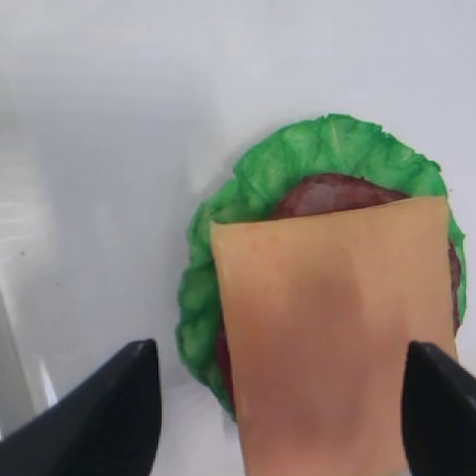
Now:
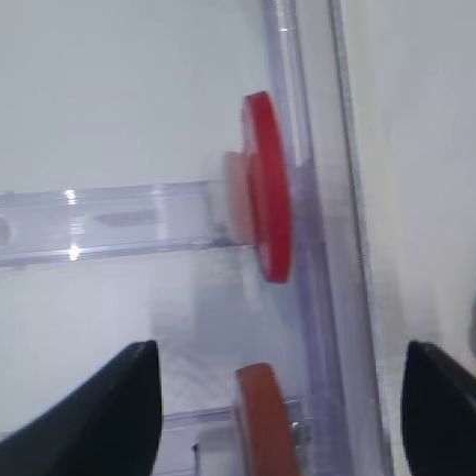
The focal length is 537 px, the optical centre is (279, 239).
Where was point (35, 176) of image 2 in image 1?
out of view
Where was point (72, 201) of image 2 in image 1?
out of view
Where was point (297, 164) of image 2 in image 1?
out of view
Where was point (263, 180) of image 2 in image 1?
out of view
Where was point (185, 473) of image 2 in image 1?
out of view
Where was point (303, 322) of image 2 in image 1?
out of view
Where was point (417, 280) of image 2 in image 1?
[74, 246]
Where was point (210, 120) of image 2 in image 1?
out of view
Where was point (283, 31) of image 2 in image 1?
out of view
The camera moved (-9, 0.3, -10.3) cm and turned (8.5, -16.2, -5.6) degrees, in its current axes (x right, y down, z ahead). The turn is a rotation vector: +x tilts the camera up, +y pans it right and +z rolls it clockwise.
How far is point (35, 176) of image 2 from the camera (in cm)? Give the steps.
Same point in image 1: out of view, so can't triangulate
Depth by eye ≈ 25.9 cm
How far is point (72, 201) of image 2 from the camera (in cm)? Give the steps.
Same point in image 1: out of view, so can't triangulate
Depth by eye ≈ 26.2 cm
